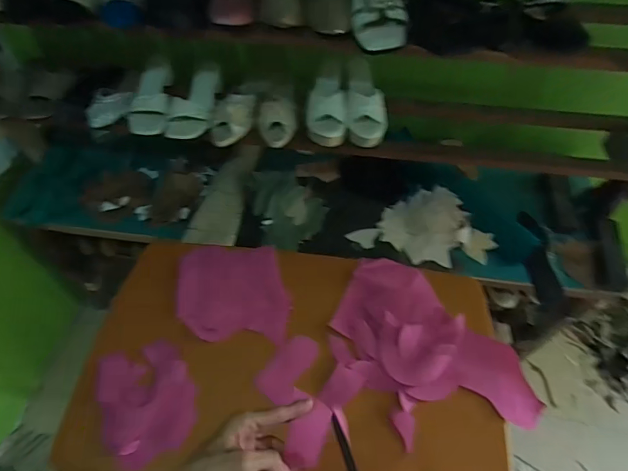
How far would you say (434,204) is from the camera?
3.505ft

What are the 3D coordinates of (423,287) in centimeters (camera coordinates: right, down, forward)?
(22.3, 10.7, 86.7)

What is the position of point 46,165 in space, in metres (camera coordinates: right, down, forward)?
(-0.756, -0.197, 1.135)

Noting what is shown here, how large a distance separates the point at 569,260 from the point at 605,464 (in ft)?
2.323

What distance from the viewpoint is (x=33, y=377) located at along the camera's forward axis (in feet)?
4.325

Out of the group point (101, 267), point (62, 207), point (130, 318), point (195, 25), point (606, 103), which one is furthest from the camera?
point (101, 267)

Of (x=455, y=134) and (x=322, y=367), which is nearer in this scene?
(x=322, y=367)

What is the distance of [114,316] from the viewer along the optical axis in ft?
2.657

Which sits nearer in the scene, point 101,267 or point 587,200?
point 587,200

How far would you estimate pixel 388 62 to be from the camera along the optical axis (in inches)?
47.42

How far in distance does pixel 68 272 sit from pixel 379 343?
1149 mm

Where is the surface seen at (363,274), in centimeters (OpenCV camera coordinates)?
(10.1, 8.0, 86.1)

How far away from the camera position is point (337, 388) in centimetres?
74.3

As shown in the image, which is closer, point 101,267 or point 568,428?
point 568,428

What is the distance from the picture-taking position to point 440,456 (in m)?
0.670

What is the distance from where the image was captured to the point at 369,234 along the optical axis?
1030 millimetres

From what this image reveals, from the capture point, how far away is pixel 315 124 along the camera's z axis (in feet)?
2.846

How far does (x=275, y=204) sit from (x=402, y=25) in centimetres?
49.6

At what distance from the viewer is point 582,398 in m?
1.455

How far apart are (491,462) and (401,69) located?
99.4cm

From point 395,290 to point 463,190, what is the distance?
1.203 feet

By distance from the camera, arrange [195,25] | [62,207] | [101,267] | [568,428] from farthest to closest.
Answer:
1. [101,267]
2. [568,428]
3. [62,207]
4. [195,25]

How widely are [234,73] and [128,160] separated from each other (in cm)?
39.4
